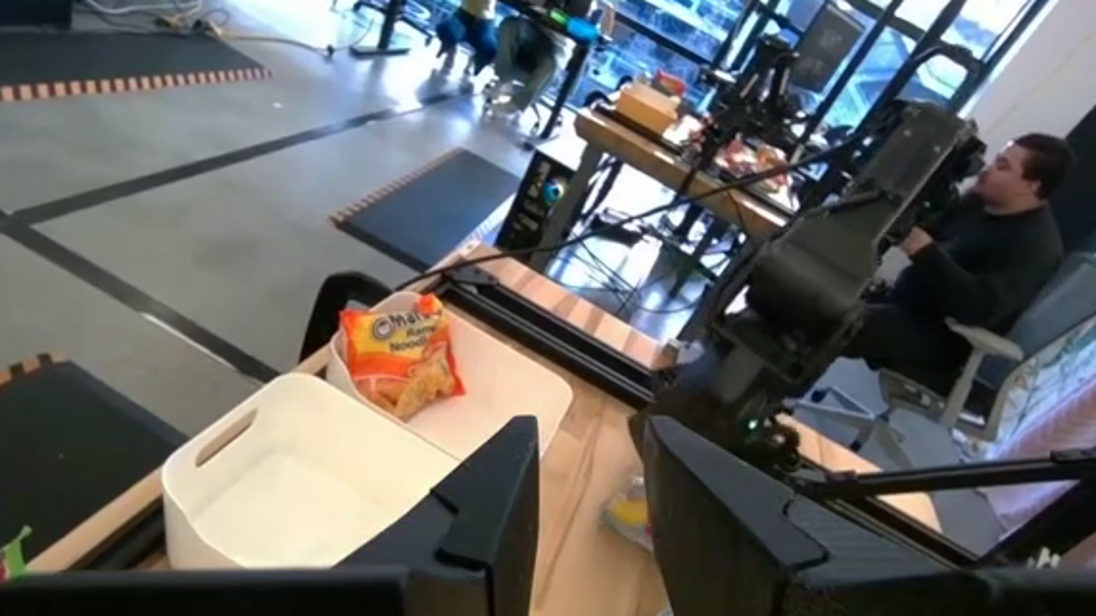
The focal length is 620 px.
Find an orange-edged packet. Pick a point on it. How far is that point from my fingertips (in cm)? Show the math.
Where the fingertips would meet: pixel (591, 447), depth ≈ 11.0 cm
Orange-edged packet: pixel (398, 342), depth ≈ 53.5 cm
Forward = object depth - fingertip depth = 53.5 - 11.0 = 42.5 cm
Right of the fingertips ≈ -12.6 cm
Down from the fingertips ≈ -1.5 cm
Straight-line distance = √(forward² + right² + down²) = √(42.5² + (-12.6)² + (-1.5)²) = 44.4 cm
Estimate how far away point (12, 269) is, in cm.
163.0
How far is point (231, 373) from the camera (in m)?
1.66
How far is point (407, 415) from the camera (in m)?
0.56
